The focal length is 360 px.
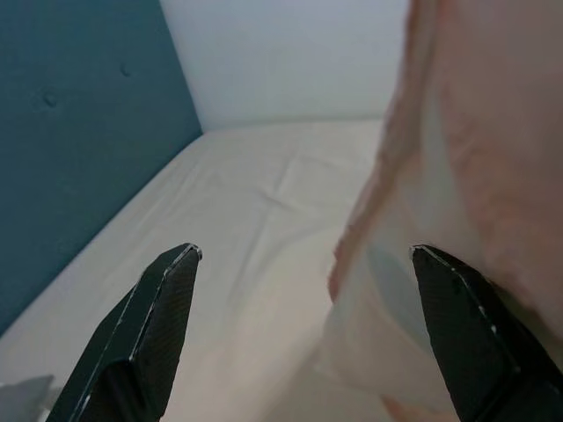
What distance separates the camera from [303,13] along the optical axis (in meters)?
0.80

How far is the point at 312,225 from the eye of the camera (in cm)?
61.8

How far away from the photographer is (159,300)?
0.256 feet

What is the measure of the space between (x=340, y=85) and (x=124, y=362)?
881 millimetres

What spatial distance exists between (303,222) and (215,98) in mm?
524

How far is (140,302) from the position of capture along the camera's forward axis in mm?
76

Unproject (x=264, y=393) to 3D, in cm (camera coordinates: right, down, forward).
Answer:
(-2.0, 20.0, 39.2)

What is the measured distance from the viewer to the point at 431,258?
0.315 ft

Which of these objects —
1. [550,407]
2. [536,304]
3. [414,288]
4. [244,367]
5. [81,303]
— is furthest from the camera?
[81,303]

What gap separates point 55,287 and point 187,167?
39.0 cm

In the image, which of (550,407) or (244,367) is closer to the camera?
(550,407)

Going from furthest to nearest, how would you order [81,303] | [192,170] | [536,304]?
[192,170] → [81,303] → [536,304]

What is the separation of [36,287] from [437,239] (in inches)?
27.81

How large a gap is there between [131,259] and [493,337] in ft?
2.15

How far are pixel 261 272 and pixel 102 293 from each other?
10.49 inches

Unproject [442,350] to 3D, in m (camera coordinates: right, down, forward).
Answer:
(0.040, 0.035, 0.090)

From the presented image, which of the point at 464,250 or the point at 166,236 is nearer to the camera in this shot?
the point at 464,250

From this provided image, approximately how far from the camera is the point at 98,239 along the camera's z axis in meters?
0.71

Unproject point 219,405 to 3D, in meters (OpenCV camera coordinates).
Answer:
(-0.069, 0.213, 0.391)

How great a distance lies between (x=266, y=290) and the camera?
1.685ft

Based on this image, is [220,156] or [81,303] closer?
[81,303]

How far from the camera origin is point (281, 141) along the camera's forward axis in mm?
886

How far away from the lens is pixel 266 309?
1.591 ft
